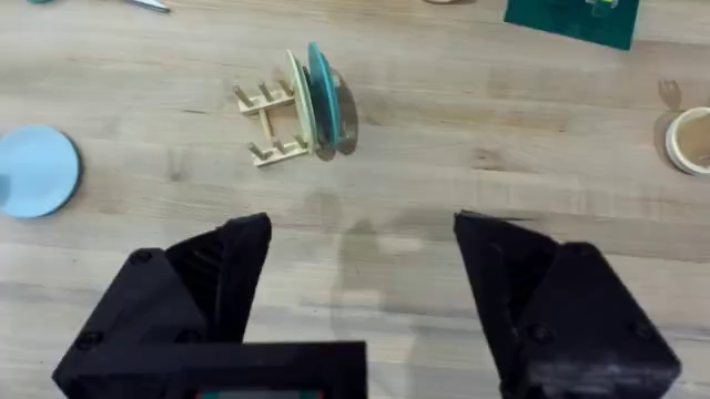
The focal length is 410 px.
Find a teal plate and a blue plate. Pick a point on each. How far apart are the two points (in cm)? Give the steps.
Teal plate: at (323, 94), depth ≈ 40.2 cm
Blue plate: at (36, 170), depth ≈ 49.8 cm
Offset across the image ≈ 36.9 cm
Depth offset = 49.8 − 40.2 = 9.6 cm
Total distance = √(offset across the image² + depth offset²) = √(36.9² + 9.6²) = 38.1 cm
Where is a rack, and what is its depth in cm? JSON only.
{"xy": [270, 122], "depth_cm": 50.6}
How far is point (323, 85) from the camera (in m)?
0.40
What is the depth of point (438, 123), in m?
0.50
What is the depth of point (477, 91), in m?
0.51
